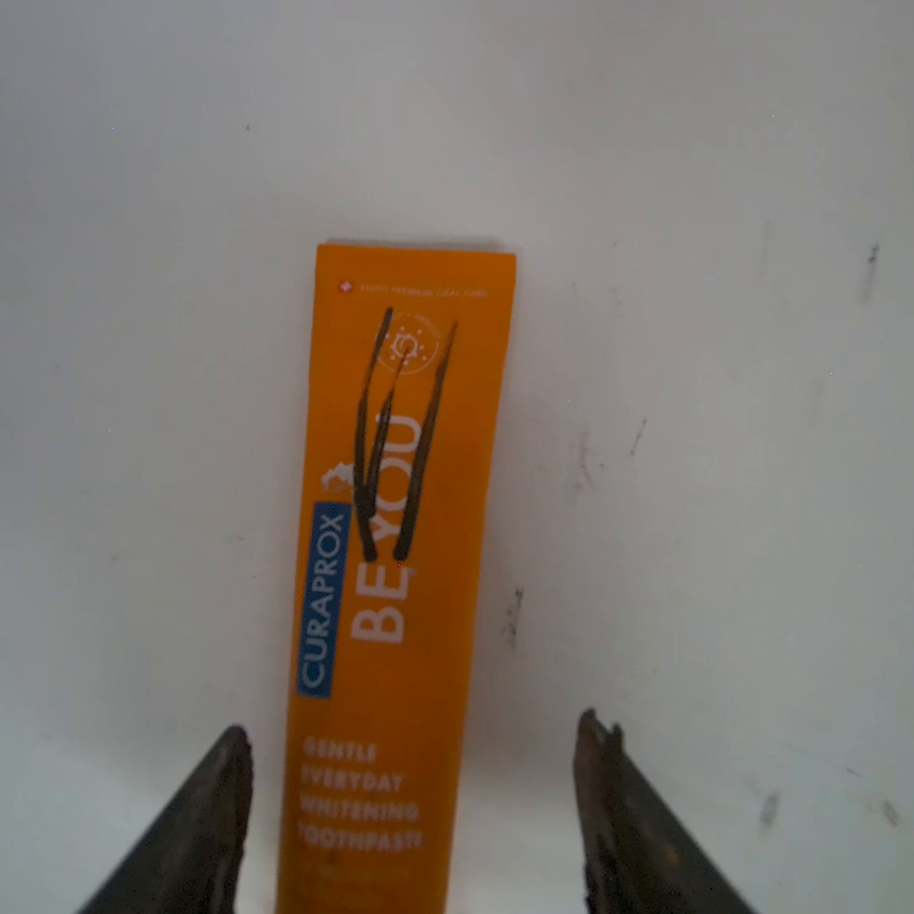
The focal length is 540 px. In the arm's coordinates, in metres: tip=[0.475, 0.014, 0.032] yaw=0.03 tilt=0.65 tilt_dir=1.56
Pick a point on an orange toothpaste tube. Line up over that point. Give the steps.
Orange toothpaste tube: pixel (411, 317)
Where the gripper would land: (406, 747)
Gap right in the picture ≈ 0.001 m
Gap up in the picture ≈ 0.078 m
Picture right, in the arm's axes = (cos(yaw), sin(yaw)) = (cos(0.03), sin(0.03)) = (1.000, 0.030)
Picture up, in the arm's axes = (-sin(yaw), cos(yaw)) = (-0.030, 1.000)
Move = gap right × picture right + gap up × picture up = 0.001 × (1.000, 0.030) + 0.078 × (-0.030, 1.000) = (-0.001, 0.078) m
Target = tip + move = (0.475, 0.014) + (-0.001, 0.078) = (0.474, 0.092) m
Distance to move = √((-0.001)² + 0.078²) = 0.078 m
Already lined up (within 0.02 m)? 0.078 ≥ 0.02, so no
